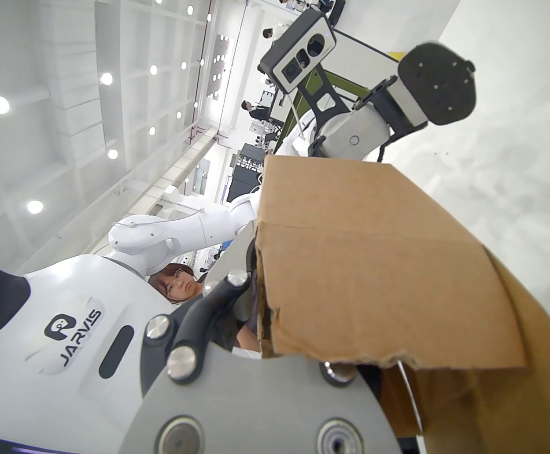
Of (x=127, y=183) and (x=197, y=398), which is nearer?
(x=197, y=398)

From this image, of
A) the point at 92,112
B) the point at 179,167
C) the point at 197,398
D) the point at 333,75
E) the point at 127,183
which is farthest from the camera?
the point at 179,167

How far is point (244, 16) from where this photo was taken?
5.522 metres

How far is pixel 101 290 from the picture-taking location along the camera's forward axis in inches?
11.84

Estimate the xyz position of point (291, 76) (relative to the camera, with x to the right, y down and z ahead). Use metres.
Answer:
(0.015, -0.147, 0.192)

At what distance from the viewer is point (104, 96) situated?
4138mm

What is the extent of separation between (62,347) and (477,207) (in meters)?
0.554

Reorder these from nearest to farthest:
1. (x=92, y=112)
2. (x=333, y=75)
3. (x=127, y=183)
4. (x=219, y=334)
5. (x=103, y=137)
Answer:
(x=219, y=334), (x=333, y=75), (x=92, y=112), (x=103, y=137), (x=127, y=183)

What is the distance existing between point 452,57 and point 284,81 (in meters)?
0.136

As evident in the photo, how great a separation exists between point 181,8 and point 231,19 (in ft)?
5.101

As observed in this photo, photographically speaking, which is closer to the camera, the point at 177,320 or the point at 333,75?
the point at 177,320

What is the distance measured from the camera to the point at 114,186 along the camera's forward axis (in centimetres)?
502.4

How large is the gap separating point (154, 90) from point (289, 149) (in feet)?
22.659

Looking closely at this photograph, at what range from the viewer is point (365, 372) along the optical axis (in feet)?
0.187

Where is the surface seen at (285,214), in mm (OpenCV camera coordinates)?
(3, -5, 78)

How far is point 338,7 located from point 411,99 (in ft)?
16.297

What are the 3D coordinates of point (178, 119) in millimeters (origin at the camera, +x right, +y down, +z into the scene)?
(-3222, -3559, 6529)

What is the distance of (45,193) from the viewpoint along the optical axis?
3.562m

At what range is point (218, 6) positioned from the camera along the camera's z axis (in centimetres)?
565.2

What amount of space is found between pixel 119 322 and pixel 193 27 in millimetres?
8378

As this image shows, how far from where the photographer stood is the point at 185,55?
18.832 feet

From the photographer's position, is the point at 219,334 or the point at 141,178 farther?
the point at 141,178

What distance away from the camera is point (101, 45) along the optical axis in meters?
3.666
